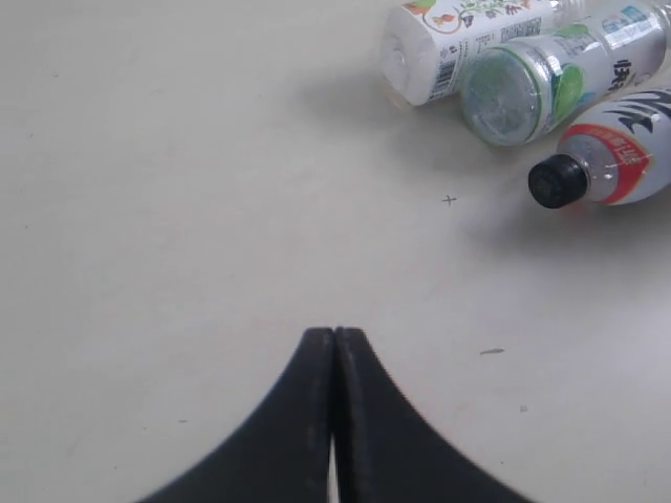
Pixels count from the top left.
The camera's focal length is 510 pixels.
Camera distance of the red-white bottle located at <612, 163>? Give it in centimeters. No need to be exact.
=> About 30 centimeters
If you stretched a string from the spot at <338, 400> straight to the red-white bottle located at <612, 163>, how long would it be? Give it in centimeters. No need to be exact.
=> About 27 centimeters
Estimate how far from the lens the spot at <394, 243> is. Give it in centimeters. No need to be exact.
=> About 32 centimeters
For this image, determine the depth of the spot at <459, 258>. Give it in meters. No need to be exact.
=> About 0.32 meters
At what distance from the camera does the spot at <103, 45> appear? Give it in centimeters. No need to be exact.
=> About 41 centimeters
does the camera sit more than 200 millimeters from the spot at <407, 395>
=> Yes
